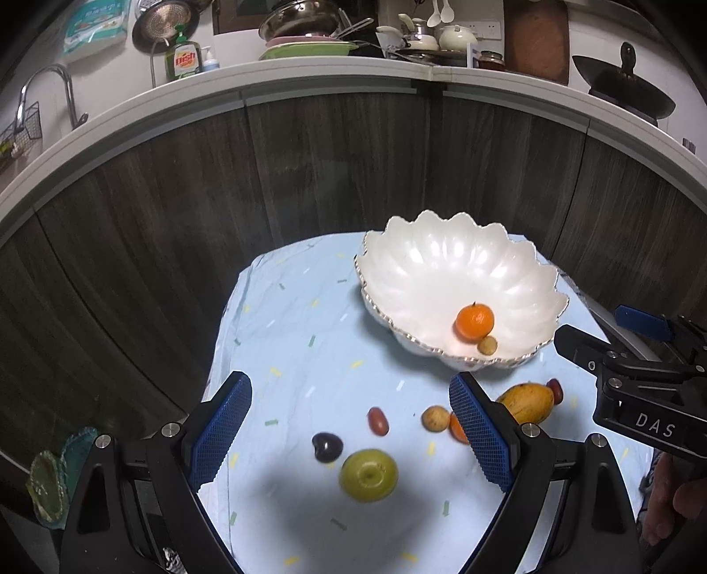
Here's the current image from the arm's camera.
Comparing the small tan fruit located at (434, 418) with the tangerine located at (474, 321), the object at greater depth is the tangerine.
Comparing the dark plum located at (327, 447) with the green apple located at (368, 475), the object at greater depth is the dark plum.
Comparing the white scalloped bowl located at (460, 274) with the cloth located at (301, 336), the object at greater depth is the white scalloped bowl.
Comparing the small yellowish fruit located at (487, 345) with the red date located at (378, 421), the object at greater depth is the small yellowish fruit.
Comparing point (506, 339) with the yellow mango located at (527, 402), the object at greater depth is point (506, 339).
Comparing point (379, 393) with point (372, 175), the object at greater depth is point (372, 175).
